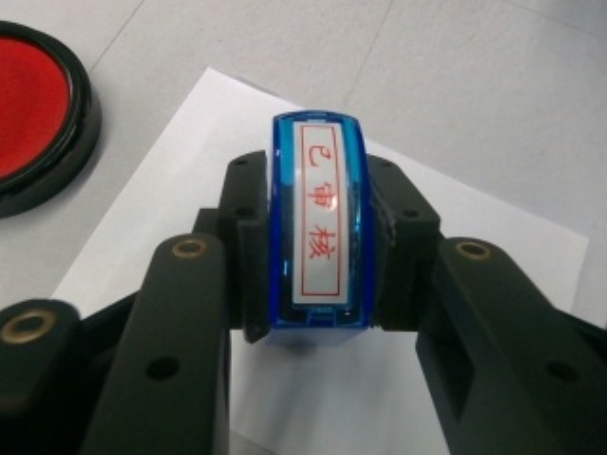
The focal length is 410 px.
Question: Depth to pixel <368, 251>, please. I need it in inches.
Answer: about 3.6 inches

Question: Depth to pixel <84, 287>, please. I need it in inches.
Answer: about 4.8 inches

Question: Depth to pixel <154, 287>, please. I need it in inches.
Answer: about 2.6 inches

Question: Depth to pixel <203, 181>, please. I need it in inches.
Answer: about 5.4 inches

